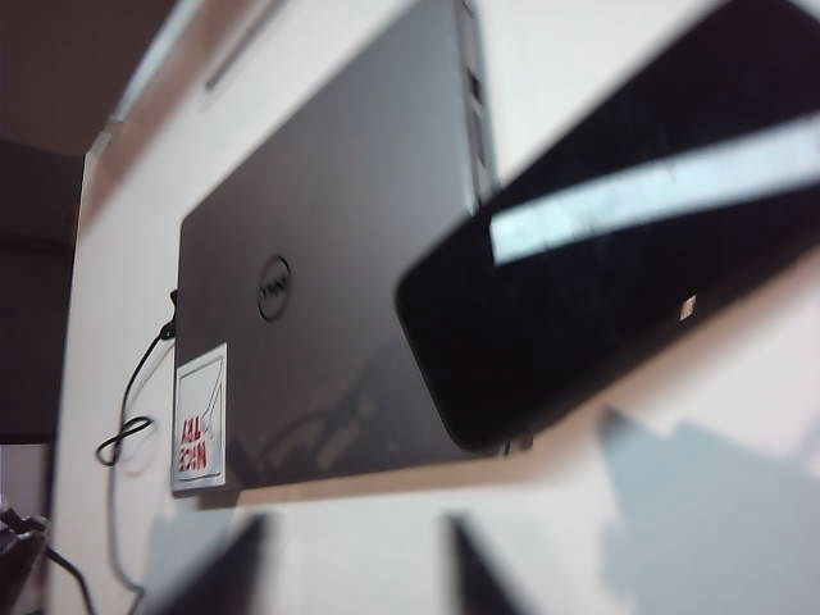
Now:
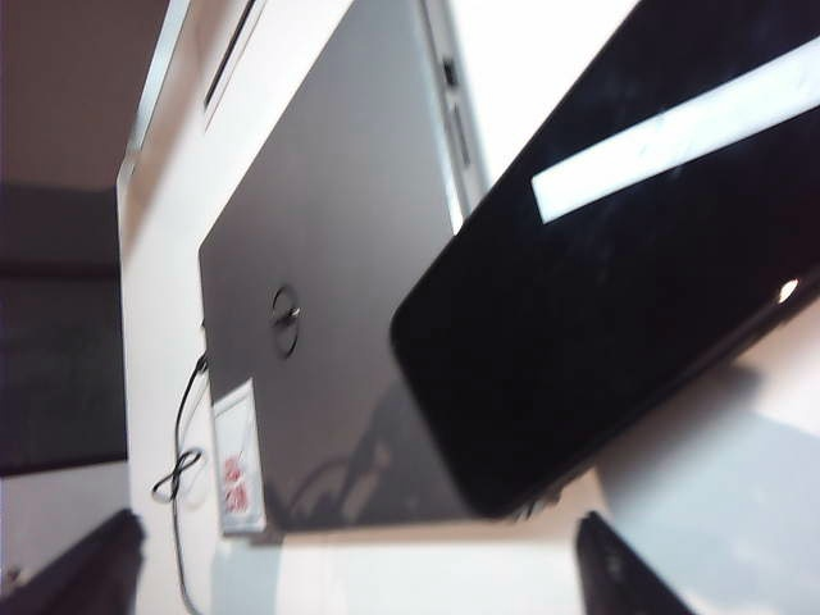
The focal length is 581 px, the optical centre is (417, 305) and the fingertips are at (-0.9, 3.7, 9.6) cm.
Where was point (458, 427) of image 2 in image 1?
[453, 373]
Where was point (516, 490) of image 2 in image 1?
[502, 423]
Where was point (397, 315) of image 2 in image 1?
[406, 276]
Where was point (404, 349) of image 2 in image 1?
[407, 307]
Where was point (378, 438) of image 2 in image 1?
[363, 392]
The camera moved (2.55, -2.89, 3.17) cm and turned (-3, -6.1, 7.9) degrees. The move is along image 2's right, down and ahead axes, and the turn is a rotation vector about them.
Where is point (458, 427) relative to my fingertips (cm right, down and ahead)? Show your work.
Match in image 1: (453, 373)
Lens distortion: small
Without the rotation = (453, 373) rotated by (3, 6.1, -7.9) degrees = (522, 333)
Shift in y = 333 - 427 = -94 px
Pixels from centre = 333 - 305 = 28 px
Depth = (focal length * move down - pixels from centre * move ahead) / shift = (581 * (-2.89) - 28 * 3.17) / (-94) = (-1679.09 - 88.76) / (-94) = -1767.85 / (-94) = 18.8 cm
Right of the camera = (x - centre x) * depth / focal length = (458 - 417) * 18.8 / 581 = 1.3 cm
Down from the camera = (y - centre y) * depth / focal length = (427 - 305) * 18.8 / 581 = 3.9 cm
From the fingertips = (right, down, depth) - fingertips = (1.3, 3.9, 18.8) - (-0.9, 3.7, 9.6) = (2.2, 0.2, 9.2) cm
Between the fingers? no
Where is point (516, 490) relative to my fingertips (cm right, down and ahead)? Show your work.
Match in image 1: (502, 423)
Lens distortion: small
Without the rotation = (502, 423) rotated by (3, 6.1, -7.9) degrees = (579, 377)
Shift in y = 377 - 490 = -113 px
Pixels from centre = 377 - 305 = 72 px
Depth = (focal length * move down - pixels from centre * move ahead) / shift = (581 * (-2.89) - 72 * 3.17) / (-113) = (-1679.09 - 228.24) / (-113) = -1907.33 / (-113) = 16.9 cm
Right of the camera = (x - centre x) * depth / focal length = (516 - 417) * 16.9 / 581 = 2.9 cm
Down from the camera = (y - centre y) * depth / focal length = (490 - 305) * 16.9 / 581 = 5.4 cm
From the fingertips = (right, down, depth) - fingertips = (2.9, 5.4, 16.9) - (-0.9, 3.7, 9.6) = (3.8, 1.7, 7.3) cm
Between the fingers? no
